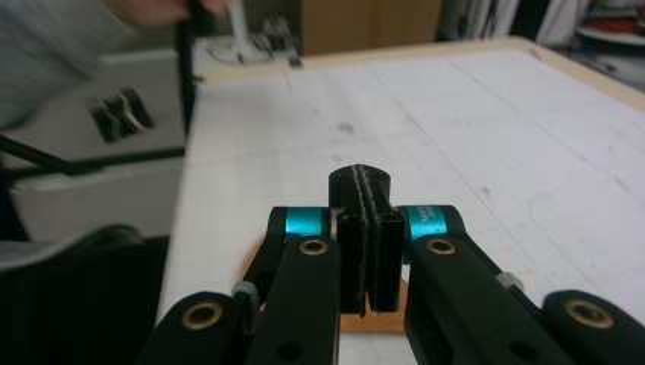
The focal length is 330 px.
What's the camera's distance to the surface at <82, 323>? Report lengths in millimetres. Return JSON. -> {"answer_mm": 275}
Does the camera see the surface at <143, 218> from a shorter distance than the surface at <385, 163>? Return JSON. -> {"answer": false}
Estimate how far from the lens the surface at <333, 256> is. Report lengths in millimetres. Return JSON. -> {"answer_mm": 61}
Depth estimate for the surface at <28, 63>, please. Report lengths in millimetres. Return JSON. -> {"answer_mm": 311}
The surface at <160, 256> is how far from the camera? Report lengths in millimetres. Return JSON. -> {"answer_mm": 334}
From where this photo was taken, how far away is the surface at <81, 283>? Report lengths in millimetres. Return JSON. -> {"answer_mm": 298}
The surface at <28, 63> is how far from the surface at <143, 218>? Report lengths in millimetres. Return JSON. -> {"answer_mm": 990}
